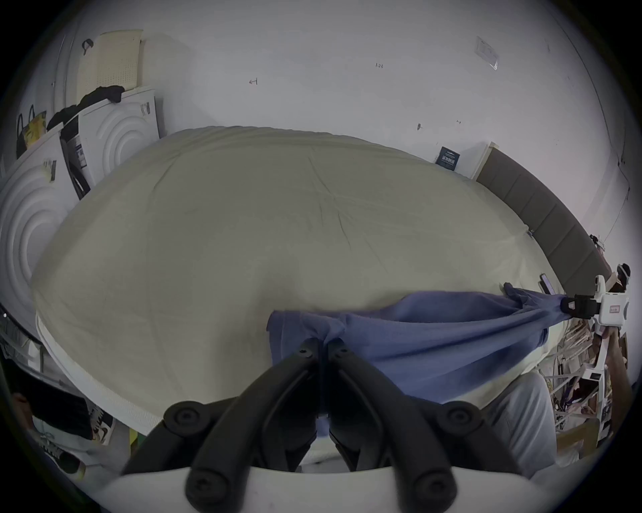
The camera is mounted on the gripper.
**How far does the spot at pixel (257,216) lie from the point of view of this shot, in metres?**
Close to 0.322 m.

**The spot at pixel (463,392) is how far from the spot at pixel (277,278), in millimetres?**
It's about 293 mm.

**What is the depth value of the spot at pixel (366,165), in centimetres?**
Around 58.2 cm.

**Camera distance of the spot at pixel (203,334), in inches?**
Roughly 7.0 in from the viewpoint.

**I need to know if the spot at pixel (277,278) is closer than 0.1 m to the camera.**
no

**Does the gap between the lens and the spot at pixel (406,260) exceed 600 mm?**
no

